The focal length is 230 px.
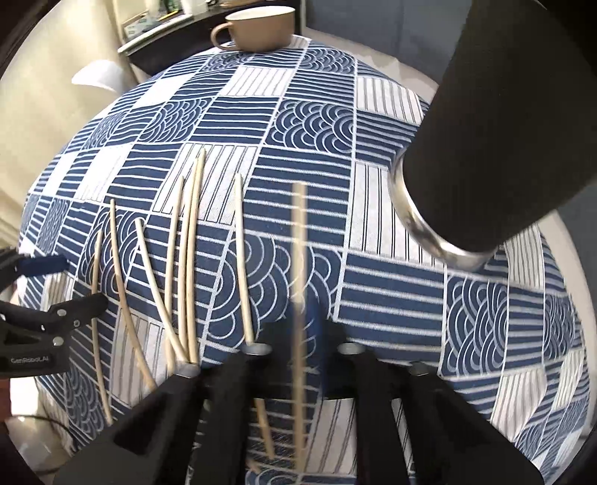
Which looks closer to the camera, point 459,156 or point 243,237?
point 459,156

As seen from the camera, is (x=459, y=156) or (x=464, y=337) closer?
(x=459, y=156)

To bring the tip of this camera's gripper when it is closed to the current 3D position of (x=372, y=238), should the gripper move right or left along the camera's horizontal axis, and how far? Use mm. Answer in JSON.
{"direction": "right", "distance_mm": 47}

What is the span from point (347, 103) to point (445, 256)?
0.170 meters

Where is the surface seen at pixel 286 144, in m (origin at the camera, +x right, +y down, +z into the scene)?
(-0.009, -0.084, 0.172)

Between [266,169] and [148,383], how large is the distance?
0.176 m

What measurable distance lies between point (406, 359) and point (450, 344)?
0.115 ft

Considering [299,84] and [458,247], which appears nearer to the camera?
[458,247]

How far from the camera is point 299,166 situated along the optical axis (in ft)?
0.537

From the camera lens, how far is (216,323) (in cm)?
12.6

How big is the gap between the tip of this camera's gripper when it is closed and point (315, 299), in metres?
0.012

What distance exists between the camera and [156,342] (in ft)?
0.395

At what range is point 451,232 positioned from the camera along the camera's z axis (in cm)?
12.2

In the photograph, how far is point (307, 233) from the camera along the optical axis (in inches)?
5.72

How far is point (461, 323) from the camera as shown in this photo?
0.402 ft

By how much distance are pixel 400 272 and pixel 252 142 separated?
0.151 metres

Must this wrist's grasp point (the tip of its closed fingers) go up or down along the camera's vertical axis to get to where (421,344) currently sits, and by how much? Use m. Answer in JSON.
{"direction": "down", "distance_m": 0.023}

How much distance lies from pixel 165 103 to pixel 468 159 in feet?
1.004

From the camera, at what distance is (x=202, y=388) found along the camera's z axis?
64mm

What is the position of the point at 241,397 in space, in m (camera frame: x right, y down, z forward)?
(-0.016, 0.044, 0.056)

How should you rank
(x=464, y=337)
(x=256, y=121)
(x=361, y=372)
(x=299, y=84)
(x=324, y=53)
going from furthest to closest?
(x=324, y=53), (x=299, y=84), (x=256, y=121), (x=464, y=337), (x=361, y=372)

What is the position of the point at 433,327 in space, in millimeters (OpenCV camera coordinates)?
(87, 50, 123)

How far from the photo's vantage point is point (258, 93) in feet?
0.657

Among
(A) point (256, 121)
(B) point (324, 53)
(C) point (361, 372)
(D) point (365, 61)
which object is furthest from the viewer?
(D) point (365, 61)

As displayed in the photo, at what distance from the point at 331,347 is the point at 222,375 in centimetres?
4.3

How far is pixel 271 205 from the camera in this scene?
15.3cm

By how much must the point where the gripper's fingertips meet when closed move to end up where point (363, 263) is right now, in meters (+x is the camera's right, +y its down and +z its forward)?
(0.040, -0.027, 0.009)
